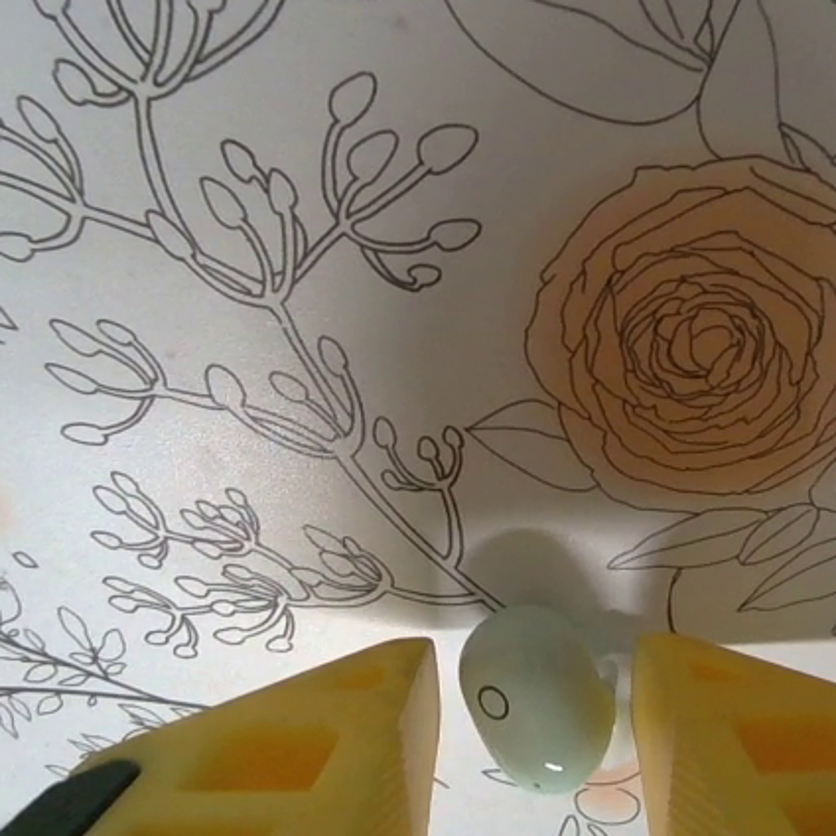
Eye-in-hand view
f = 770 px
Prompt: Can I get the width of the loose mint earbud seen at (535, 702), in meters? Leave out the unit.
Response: 0.017

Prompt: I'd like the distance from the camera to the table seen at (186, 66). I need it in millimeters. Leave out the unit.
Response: 72

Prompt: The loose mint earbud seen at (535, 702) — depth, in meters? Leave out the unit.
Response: 0.091

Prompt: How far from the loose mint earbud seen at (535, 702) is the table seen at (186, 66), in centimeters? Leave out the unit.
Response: 7.8

